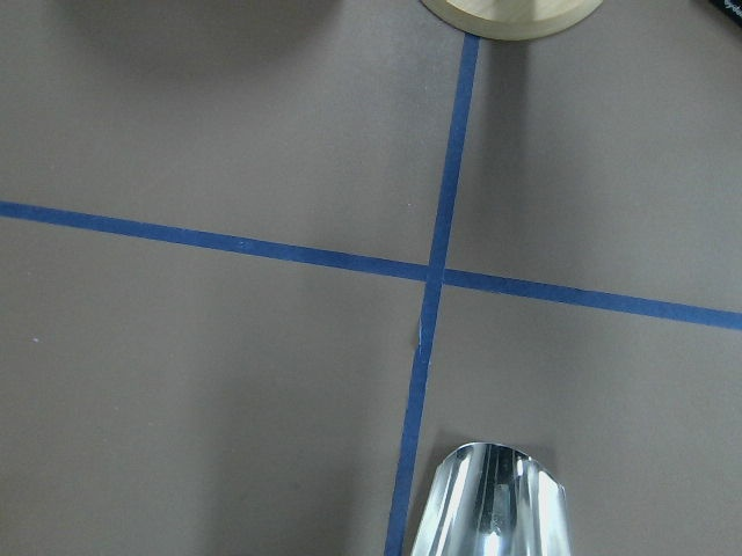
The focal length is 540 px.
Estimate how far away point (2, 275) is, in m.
0.346
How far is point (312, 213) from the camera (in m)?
0.342
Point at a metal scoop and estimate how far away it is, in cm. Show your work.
Location: (493, 503)
Edges: (427, 499), (565, 499)
Size in the image = 565 - 427 = 138 px
Physical size ≈ 8.0 cm
Depth = focal length * physical size / size in the image = 540 * 8.0 / 138 = 31.3 cm
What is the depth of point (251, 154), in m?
0.348
